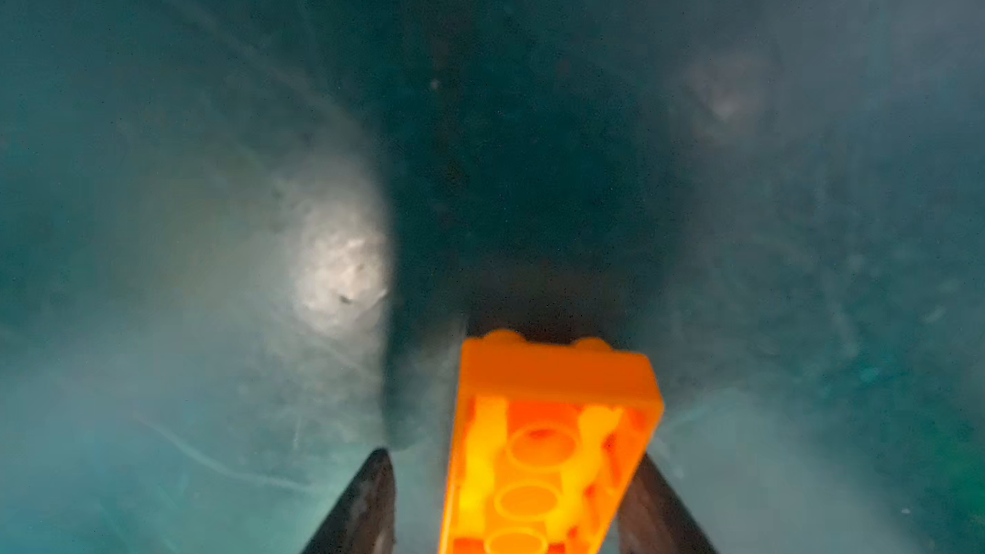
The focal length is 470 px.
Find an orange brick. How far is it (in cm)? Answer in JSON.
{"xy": [559, 412], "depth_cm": 7.4}
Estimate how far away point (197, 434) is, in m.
0.099
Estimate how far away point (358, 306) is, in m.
0.082
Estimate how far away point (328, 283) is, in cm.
8.0
